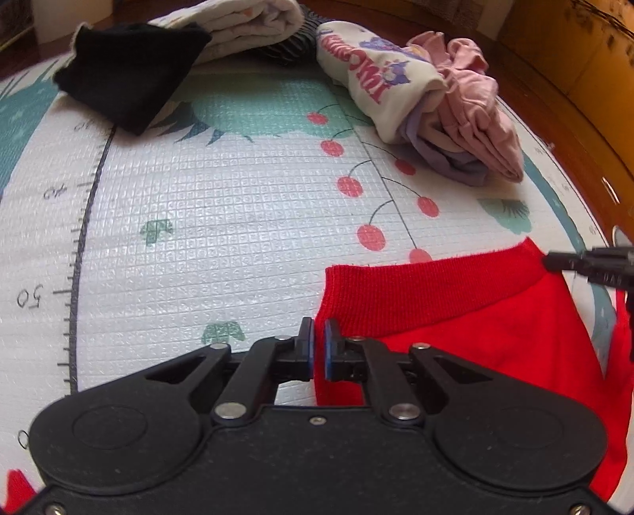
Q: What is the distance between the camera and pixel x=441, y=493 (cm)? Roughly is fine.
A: About 4 centimeters.
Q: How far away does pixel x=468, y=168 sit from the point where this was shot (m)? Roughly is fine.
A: I'd estimate 0.30 meters.
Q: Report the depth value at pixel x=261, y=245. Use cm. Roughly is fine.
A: Somewhere near 20 centimeters.
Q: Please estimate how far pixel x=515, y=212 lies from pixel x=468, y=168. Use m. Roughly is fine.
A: Just about 0.08 meters.
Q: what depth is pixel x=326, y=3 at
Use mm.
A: Estimated at 767 millimeters.
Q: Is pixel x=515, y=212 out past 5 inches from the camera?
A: Yes
